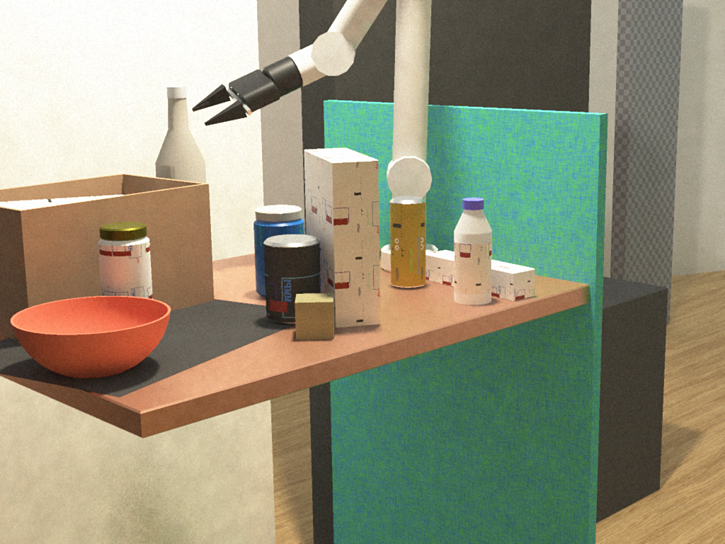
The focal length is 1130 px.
Depth reading at the box @ [345, 231]?
about 1.45 m
Measure the can @ [408, 242] to the box @ [345, 231], straight line.
about 0.23 m
Which one's nearer, the can @ [408, 242] or the block @ [314, 316]?
the block
Give me the range from the camera to the bottle @ [473, 255].
about 1.57 m
Estimate depth: the surface at [698, 273].
about 5.79 m
